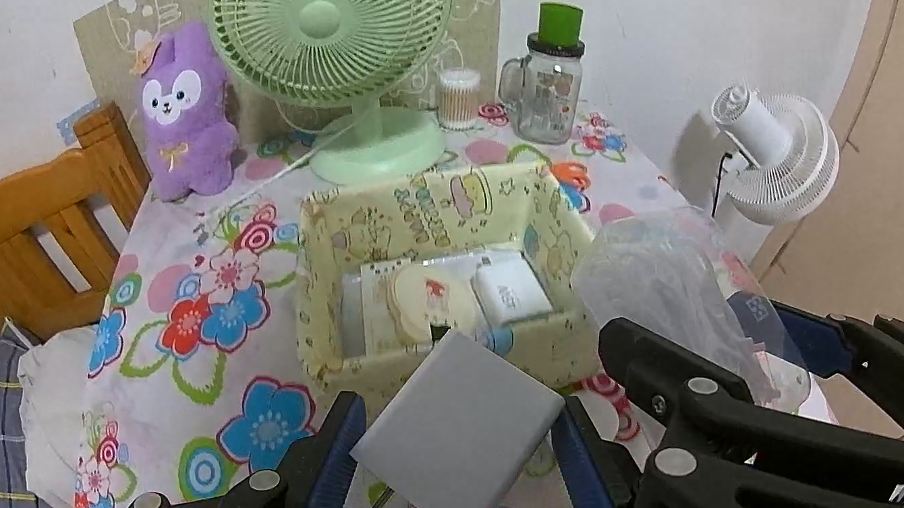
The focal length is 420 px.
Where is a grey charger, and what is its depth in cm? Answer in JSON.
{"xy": [461, 429], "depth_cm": 10.1}
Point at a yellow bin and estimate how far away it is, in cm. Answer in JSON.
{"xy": [410, 210], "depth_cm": 32.7}
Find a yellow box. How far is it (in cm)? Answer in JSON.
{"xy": [443, 221], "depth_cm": 34.5}
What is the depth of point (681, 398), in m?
0.07
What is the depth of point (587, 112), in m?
0.60
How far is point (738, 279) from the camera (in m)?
0.13
